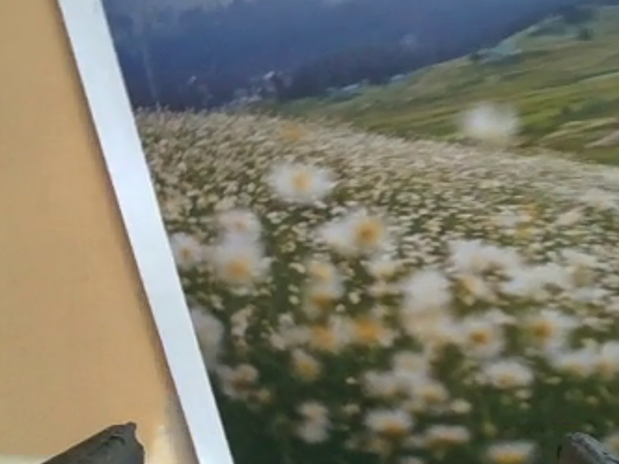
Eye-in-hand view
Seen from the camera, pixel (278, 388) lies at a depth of 14.9 inches.
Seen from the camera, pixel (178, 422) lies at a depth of 15.7 inches.
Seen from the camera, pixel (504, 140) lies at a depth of 12.5 inches.
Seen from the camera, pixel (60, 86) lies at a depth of 13.5 inches.
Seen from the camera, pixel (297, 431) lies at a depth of 15.1 inches.
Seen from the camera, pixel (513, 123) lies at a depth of 12.4 inches.
